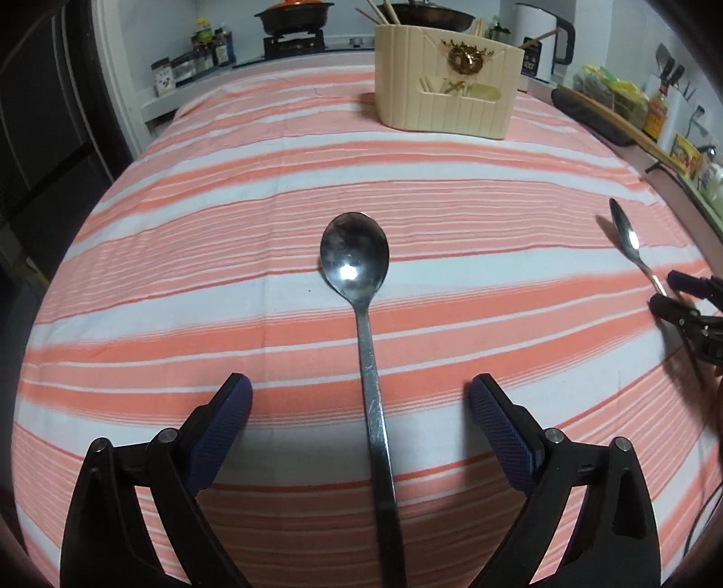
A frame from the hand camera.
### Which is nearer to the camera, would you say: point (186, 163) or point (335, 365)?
point (335, 365)

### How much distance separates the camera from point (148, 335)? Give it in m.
0.127 m

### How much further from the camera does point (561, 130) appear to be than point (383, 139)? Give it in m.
0.074 m

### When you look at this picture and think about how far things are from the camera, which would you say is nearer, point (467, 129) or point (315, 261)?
point (315, 261)

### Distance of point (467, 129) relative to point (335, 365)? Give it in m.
0.293 m

